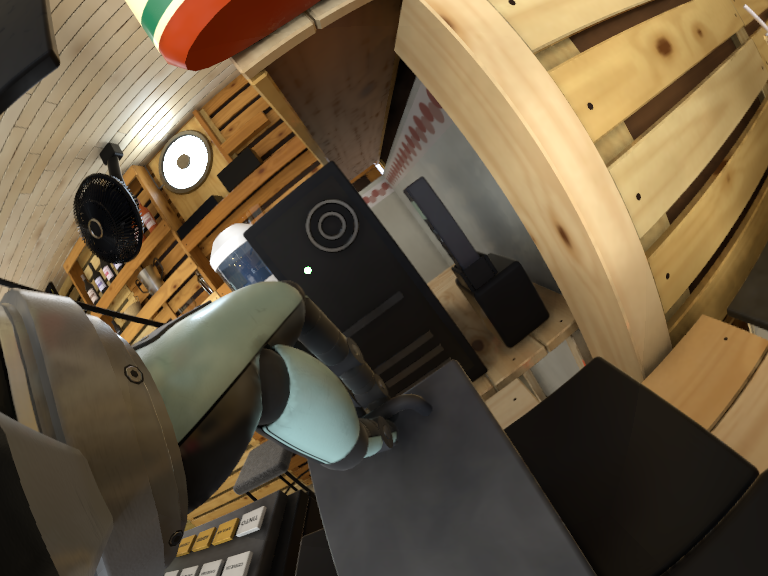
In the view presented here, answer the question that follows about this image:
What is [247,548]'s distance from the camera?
0.875 ft

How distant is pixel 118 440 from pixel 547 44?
1.264 ft

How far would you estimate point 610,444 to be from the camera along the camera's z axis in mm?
146

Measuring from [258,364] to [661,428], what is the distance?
0.199 m

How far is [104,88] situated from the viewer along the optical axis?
0.917 metres

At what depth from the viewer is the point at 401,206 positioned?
186.9 cm

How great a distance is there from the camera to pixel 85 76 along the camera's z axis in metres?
0.768

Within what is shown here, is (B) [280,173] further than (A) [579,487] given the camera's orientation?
Yes

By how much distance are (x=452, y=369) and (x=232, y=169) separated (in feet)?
5.888

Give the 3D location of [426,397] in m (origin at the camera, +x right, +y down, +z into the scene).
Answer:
(0.025, 0.063, 0.185)

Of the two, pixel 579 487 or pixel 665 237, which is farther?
pixel 665 237

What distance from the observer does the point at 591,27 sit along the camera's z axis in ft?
0.869

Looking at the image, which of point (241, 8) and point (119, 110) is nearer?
point (241, 8)

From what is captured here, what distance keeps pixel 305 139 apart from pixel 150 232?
5.893ft

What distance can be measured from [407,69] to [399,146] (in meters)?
0.381

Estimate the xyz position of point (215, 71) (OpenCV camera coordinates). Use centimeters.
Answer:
(-95.9, -123.3, 145.3)

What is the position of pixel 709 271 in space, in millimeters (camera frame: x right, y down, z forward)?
(458, -23, 310)

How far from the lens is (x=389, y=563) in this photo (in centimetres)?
12.9

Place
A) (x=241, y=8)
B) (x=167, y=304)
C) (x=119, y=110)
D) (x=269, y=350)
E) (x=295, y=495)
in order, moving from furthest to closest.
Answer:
(x=167, y=304)
(x=119, y=110)
(x=295, y=495)
(x=241, y=8)
(x=269, y=350)

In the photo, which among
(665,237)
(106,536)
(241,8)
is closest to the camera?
(106,536)

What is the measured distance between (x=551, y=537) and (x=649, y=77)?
44.6cm

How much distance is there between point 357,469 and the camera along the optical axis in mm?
176

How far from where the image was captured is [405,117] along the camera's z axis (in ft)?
2.356
